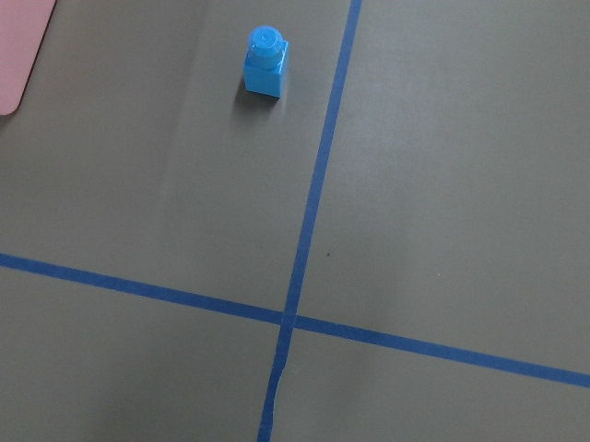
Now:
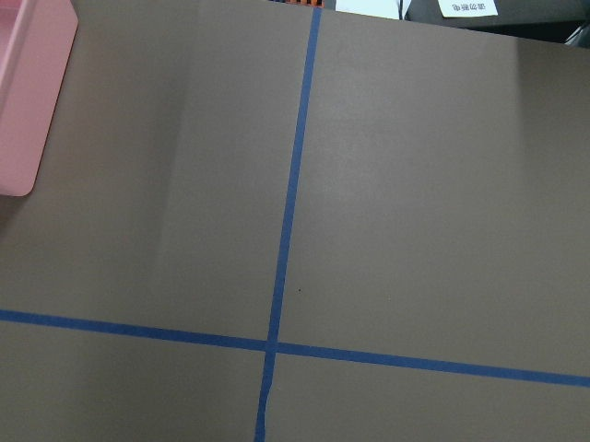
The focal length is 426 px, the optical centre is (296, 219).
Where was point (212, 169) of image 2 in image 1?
[232, 100]
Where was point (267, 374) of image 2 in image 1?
[281, 352]
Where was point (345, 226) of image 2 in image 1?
[390, 182]
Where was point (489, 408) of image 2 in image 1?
[552, 420]
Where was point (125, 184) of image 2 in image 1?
[127, 110]
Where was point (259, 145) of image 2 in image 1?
[292, 75]
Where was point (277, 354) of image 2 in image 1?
[295, 330]
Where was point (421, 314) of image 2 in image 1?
[477, 297]
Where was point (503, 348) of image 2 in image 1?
[577, 348]
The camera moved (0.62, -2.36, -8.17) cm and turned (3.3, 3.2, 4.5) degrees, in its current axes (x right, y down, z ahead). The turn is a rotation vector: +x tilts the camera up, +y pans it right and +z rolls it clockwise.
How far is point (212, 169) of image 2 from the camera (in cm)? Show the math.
Match in image 1: (232, 100)
Lens distortion: small
With the camera's turn undone = (232, 100) rotated by (-3.3, -3.2, -4.5) degrees = (200, 131)
Shift in y = 131 - 169 = -38 px
Pixels from centre = 131 - 219 = -88 px
Depth = (focal length · move down - pixels from centre · move ahead) / shift = (426 · (-2.36) - (-88) · (-8.17)) / (-38) = (-1005.36 - 718.96) / (-38) = -1724.32 / (-38) = 45.4 cm
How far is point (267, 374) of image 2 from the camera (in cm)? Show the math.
Match in image 1: (281, 352)
Lens distortion: small
With the camera's turn undone = (281, 352) rotated by (-3.3, -3.2, -4.5) degrees = (268, 382)
Shift in y = 382 - 374 = 8 px, too small to triangulate
Depth by eye ≈ 40.5 cm
